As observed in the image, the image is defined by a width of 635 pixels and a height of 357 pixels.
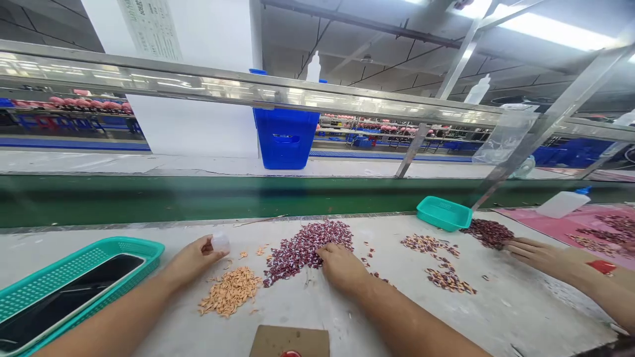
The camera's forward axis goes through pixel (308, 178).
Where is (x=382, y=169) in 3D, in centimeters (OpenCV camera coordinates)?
(54.6, -8.7, 116.7)

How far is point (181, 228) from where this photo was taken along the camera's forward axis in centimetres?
45.3

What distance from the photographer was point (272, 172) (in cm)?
93.5

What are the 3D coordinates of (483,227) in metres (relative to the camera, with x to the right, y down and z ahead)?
(0.666, 0.248, 0.599)

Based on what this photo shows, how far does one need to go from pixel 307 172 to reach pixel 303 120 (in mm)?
382

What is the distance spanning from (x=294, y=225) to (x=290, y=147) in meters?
0.594

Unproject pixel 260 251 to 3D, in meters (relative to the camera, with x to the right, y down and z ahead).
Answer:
(-0.126, 0.248, 0.405)

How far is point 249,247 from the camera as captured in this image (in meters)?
0.414

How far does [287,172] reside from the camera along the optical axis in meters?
0.954

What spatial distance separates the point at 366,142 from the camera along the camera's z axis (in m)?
5.733

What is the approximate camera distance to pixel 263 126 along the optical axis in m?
0.815

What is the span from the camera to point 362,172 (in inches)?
42.21

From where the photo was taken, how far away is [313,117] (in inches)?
32.28

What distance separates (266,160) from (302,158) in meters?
0.218

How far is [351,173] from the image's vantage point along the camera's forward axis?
1.033 m

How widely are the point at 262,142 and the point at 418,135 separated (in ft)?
2.949
